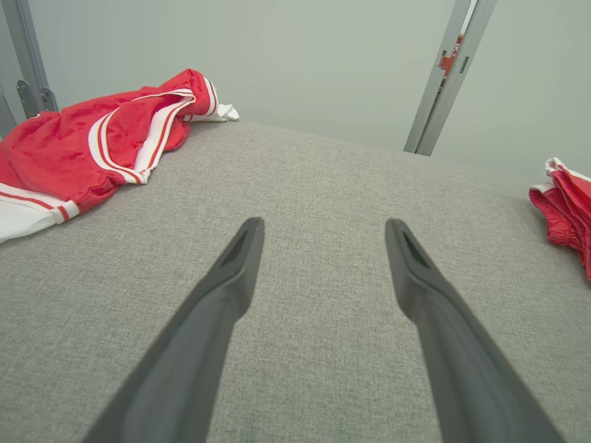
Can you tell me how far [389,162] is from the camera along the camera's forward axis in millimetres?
413

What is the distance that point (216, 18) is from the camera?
660 mm

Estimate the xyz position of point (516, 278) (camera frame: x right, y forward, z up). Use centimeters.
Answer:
(19.6, 25.2, -5.1)

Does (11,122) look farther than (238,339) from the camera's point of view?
Yes

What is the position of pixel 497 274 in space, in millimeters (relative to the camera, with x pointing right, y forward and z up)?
(179, 253, -47)

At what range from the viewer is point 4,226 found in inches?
9.12

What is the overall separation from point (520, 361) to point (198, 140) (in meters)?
0.398

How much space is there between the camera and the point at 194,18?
26.20 inches

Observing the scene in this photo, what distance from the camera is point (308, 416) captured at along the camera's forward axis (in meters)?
0.166

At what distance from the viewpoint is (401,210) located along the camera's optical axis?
310 mm

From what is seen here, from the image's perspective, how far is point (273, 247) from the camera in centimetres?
24.9

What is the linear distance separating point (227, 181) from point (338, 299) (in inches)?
6.80

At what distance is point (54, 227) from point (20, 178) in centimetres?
7.1

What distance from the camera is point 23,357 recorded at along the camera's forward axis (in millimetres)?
172

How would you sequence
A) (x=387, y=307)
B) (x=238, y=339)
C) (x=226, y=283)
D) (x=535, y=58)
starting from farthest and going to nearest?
(x=535, y=58) > (x=387, y=307) > (x=238, y=339) > (x=226, y=283)

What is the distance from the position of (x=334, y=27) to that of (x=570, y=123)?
2.020ft

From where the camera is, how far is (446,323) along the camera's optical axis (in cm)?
6.5

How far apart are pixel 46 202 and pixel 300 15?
612 millimetres

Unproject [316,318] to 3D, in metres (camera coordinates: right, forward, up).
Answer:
(0.014, 0.206, -0.066)

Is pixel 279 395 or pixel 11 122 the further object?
pixel 11 122

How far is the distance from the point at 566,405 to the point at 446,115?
67.9cm

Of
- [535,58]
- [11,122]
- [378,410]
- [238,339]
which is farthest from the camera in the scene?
[11,122]

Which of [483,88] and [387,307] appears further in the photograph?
[483,88]
